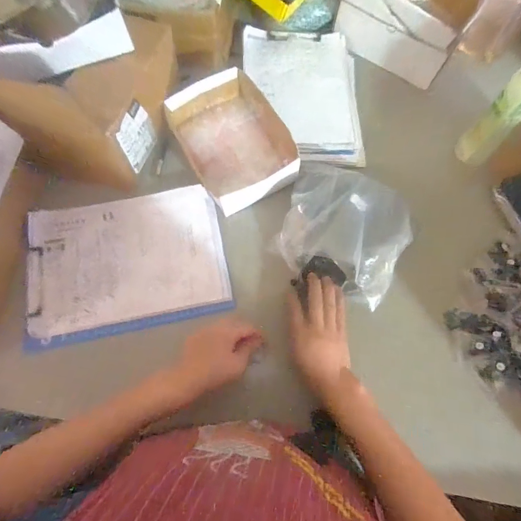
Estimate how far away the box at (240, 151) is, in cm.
59.6
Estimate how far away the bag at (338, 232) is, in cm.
54.1
